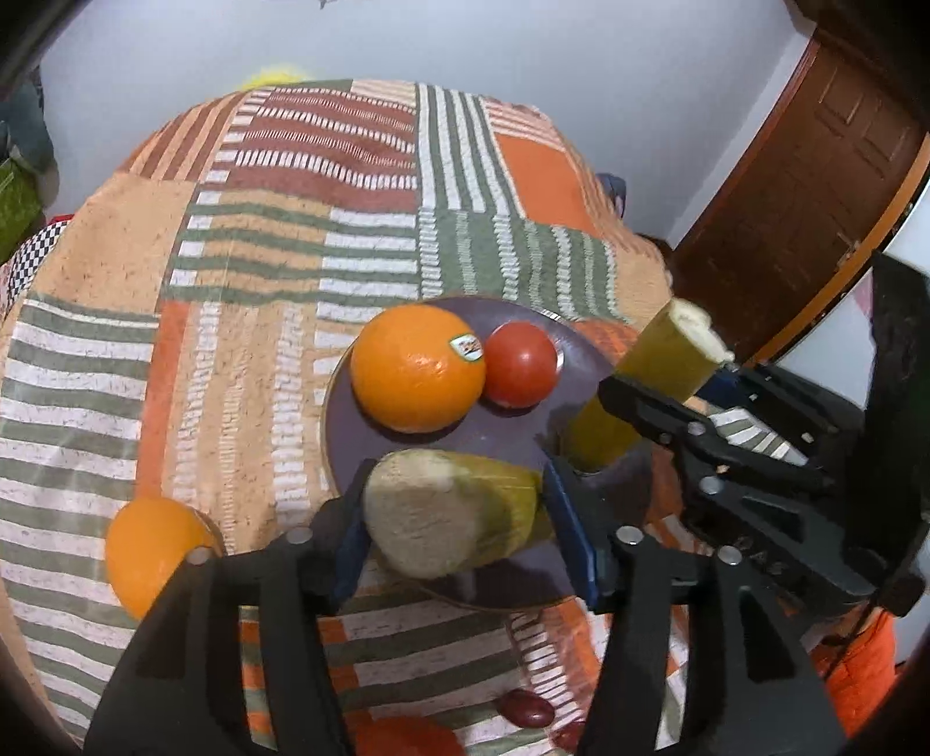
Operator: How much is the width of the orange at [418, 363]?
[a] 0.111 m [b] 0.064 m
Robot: b
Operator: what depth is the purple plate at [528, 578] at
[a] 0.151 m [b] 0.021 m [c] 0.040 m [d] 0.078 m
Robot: a
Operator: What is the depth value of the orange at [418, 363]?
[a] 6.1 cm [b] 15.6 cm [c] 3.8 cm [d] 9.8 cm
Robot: b
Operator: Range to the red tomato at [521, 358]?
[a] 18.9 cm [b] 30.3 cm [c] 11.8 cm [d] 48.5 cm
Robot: a
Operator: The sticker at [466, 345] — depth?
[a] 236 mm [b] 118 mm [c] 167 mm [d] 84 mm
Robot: c
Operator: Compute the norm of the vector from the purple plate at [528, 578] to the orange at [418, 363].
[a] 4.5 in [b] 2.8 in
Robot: a
